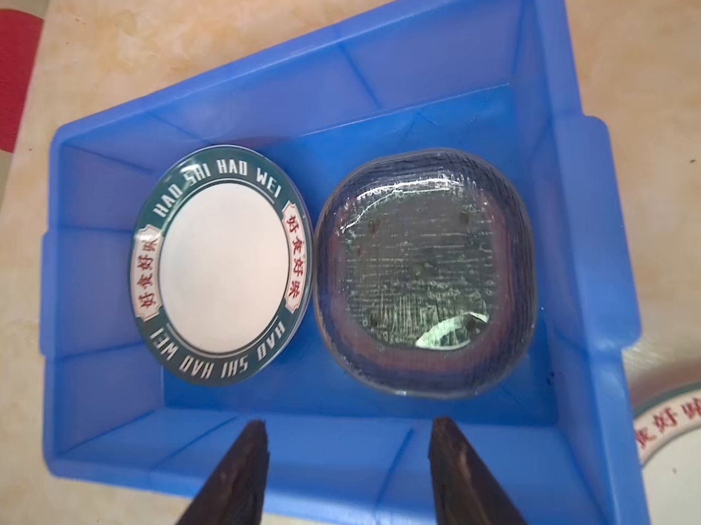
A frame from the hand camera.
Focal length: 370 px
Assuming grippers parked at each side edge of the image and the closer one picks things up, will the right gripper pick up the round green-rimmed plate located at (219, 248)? no
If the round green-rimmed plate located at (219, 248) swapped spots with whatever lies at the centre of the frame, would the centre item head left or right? left
